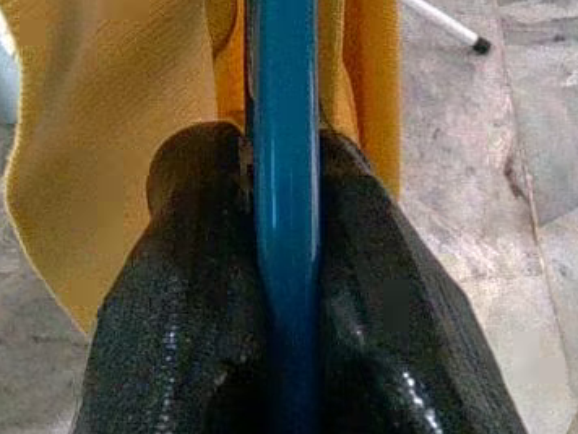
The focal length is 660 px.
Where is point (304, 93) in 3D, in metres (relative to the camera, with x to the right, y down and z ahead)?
(0.001, -0.013, 0.066)

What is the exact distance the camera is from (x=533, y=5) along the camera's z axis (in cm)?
125.5

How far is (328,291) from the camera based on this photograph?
0.064m

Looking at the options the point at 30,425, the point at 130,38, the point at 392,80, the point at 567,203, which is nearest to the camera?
the point at 130,38

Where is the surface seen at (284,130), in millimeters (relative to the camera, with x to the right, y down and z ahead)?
(0, -9, 66)

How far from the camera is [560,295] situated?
0.907 meters

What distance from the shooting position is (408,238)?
68mm

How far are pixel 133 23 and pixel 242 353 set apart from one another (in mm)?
56

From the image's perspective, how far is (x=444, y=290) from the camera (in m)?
0.064

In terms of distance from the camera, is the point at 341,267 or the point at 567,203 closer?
the point at 341,267

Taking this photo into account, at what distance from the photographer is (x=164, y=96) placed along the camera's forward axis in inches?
4.12

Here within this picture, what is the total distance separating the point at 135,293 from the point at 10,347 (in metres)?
0.907

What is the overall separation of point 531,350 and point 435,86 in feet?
1.562

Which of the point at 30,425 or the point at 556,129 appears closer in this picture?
the point at 30,425

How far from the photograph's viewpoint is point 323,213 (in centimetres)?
7.1

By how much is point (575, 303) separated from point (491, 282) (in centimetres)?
10.7

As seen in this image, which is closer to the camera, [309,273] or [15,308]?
[309,273]

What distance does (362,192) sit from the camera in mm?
72

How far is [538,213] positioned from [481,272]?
0.448 feet

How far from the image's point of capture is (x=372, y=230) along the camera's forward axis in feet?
0.222

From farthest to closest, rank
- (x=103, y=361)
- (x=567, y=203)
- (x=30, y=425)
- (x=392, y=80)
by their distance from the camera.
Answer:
(x=567, y=203) > (x=30, y=425) > (x=392, y=80) > (x=103, y=361)

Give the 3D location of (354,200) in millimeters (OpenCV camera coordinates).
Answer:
(7, -2, 71)

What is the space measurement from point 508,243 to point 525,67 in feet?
1.230
